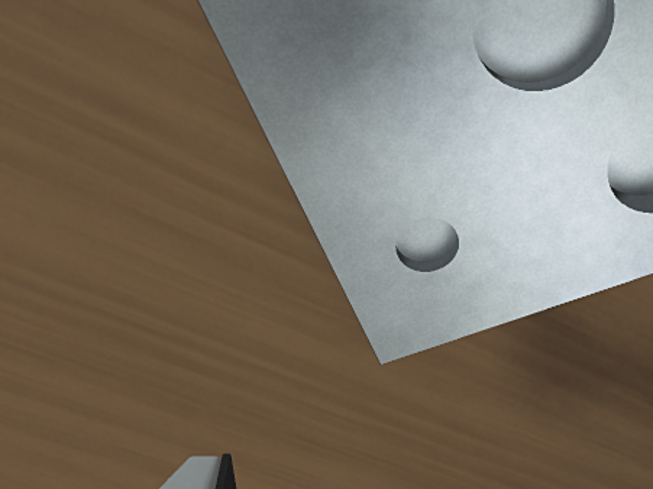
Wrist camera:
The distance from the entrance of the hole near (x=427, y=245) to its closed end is 0.5 centimetres.
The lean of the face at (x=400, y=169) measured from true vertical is 90 deg.
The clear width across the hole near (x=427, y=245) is 1.7 centimetres.
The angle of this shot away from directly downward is 31 deg.
